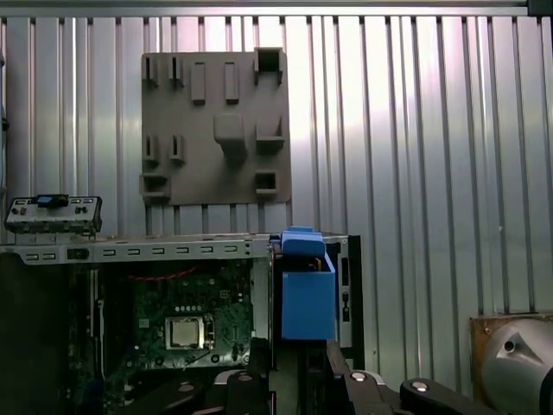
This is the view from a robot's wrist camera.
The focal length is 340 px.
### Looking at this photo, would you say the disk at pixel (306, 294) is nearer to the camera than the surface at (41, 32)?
yep

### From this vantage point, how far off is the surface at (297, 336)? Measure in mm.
Depth: 122 mm.

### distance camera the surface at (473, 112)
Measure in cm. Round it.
51 cm, roughly.

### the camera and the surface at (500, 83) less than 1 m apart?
yep

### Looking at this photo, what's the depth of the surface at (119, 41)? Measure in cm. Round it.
It's 49 cm away.

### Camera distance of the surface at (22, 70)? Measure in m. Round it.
I'd estimate 0.48 m.

